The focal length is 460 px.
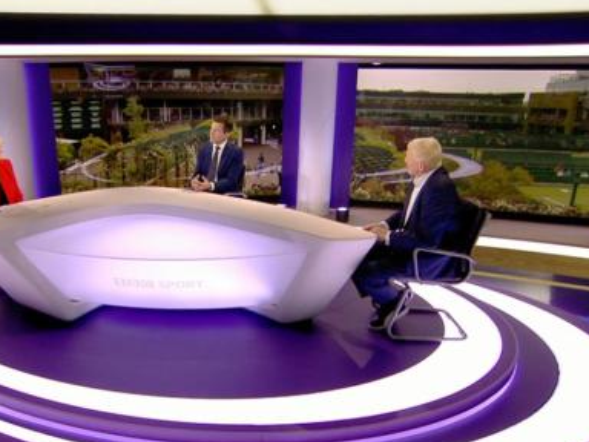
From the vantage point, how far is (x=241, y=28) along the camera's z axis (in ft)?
13.2

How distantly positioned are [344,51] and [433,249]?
2.34 m

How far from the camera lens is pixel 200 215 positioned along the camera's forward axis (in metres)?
2.76

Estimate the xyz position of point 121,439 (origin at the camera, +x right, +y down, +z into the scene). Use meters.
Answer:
(-0.81, 1.02, 2.04)

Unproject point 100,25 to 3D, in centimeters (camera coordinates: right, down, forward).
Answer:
(-173, -174, 397)

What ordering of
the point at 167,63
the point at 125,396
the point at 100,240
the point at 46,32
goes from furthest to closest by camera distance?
1. the point at 167,63
2. the point at 46,32
3. the point at 100,240
4. the point at 125,396

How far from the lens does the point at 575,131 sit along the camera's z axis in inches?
282

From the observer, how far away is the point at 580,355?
132 inches

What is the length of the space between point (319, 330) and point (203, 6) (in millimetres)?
2914

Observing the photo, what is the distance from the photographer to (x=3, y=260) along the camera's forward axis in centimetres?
260

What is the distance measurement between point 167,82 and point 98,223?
16.1ft

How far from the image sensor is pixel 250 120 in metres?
7.44

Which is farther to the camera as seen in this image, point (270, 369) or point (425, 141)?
point (425, 141)

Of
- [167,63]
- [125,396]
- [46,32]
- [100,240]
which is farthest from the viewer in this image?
[167,63]

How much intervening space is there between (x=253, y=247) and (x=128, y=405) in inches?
44.5

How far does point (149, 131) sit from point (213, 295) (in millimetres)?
4944

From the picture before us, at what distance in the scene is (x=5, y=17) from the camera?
3.77 m

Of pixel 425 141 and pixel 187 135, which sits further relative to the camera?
pixel 187 135

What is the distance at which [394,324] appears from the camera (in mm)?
3312

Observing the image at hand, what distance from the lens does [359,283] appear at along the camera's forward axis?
3.19m

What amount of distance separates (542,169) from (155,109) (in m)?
5.87

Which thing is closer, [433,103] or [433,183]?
[433,183]

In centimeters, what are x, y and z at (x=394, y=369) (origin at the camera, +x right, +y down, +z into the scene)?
(56, 85, 271)
